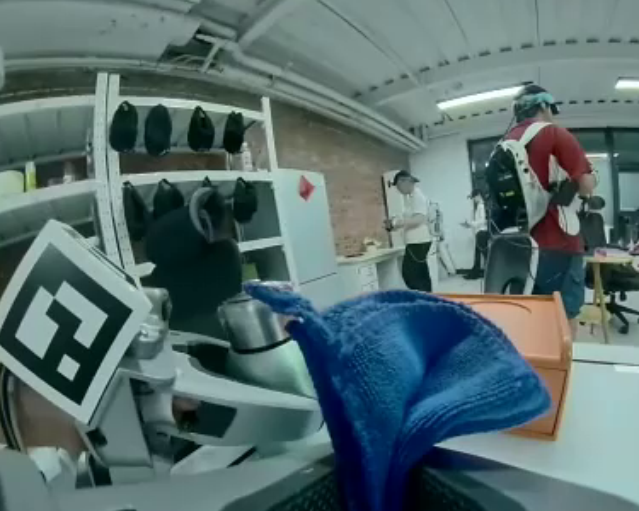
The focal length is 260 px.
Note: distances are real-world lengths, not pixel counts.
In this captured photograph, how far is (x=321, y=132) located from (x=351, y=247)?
154.9 cm

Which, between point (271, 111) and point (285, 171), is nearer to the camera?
point (285, 171)

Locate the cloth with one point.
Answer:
[397,378]

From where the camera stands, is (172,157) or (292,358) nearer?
(292,358)

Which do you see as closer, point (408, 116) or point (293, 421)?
point (293, 421)

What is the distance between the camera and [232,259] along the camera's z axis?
23.44 inches

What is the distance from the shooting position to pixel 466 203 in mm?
4451

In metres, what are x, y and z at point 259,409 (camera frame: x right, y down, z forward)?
(-0.036, 0.081, 0.126)

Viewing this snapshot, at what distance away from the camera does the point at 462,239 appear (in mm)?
4485

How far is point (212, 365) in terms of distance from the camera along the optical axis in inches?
7.72

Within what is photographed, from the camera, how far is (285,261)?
1844 millimetres

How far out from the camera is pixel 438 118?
423.0 centimetres

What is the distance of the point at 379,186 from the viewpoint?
13.508 feet

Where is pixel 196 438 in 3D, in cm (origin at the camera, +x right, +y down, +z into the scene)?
(-7.2, 9.2, 11.5)

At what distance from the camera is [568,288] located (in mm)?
809

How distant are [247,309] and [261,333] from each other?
0.059 feet

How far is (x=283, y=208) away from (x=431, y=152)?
4.133 metres

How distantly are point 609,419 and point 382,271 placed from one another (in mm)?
2937
